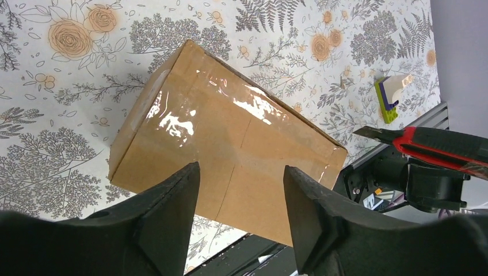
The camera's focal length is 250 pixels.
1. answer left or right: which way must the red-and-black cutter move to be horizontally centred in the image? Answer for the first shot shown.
Left.
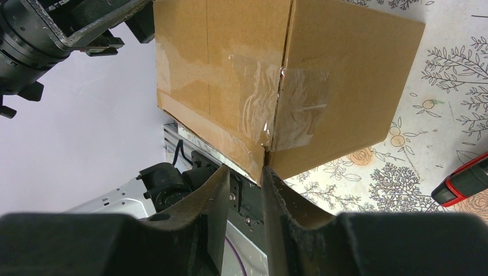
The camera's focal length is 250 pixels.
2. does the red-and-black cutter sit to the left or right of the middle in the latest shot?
Right.
